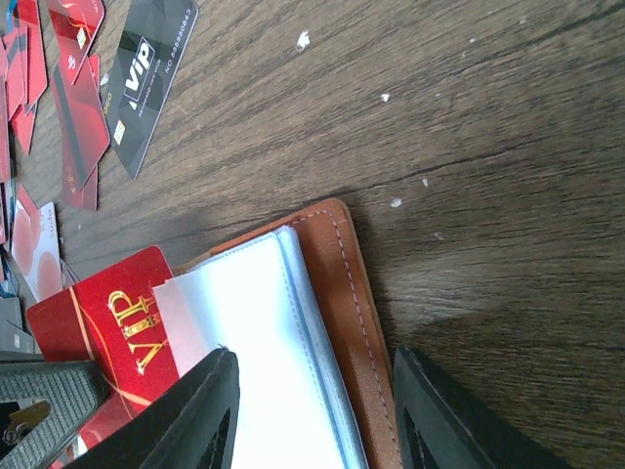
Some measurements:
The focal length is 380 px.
Q: Judging by the image, which way, down or up, should the red credit card at column 76, row 19 go to reach the gold-printed red card at column 103, row 319?
A: down
Q: Looking at the picture, are the fingertips to the right or to the left of the gold-printed red card at column 103, row 319?
A: right
Q: Could the fingertips reach the black VIP card at column 159, row 24 only by traveling more than 40 centimeters in a straight line?
A: no
Q: To reach where the red credit card at column 76, row 19 sits, must the gold-printed red card at column 103, row 319 move closer to the camera or farther from the camera?
A: farther
Q: Does shifting the gripper leftward increase its distance from the red credit card at column 76, row 19?
A: no
